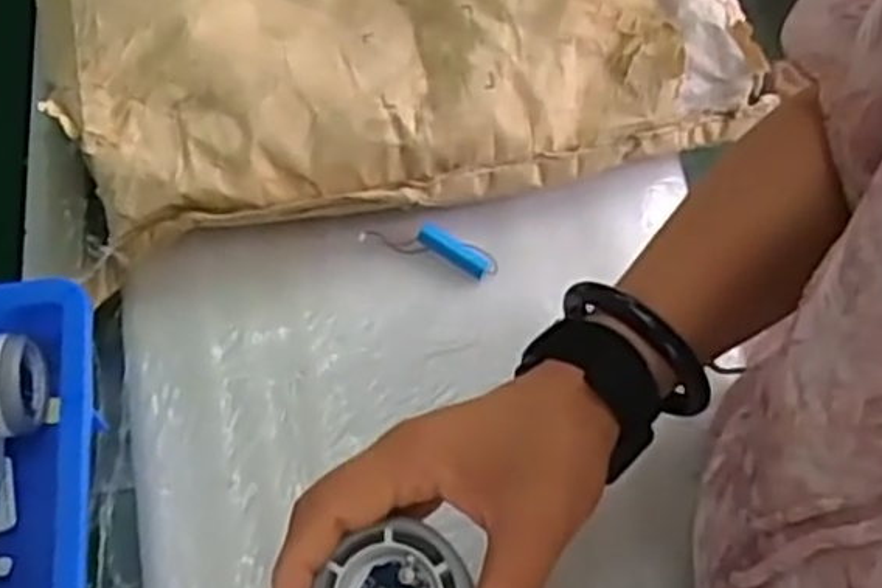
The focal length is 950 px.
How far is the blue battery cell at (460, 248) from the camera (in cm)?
60.8
